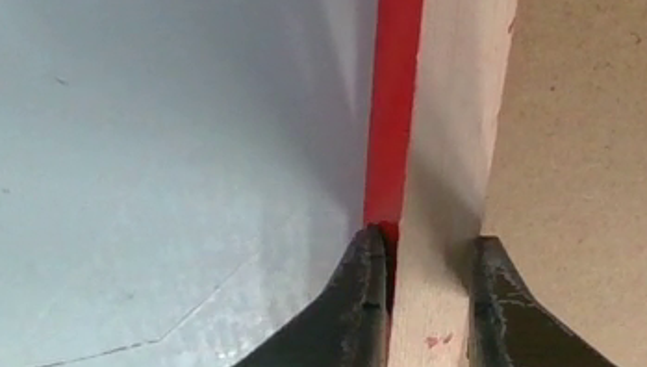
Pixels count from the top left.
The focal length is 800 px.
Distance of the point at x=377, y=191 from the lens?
Around 0.149 meters.
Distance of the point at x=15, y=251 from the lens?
Around 0.146 meters.
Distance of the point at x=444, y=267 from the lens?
Around 0.146 meters.
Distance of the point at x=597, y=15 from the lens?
Around 0.139 meters.
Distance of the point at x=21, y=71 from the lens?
Around 0.129 meters.
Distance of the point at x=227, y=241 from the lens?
Around 0.155 meters.
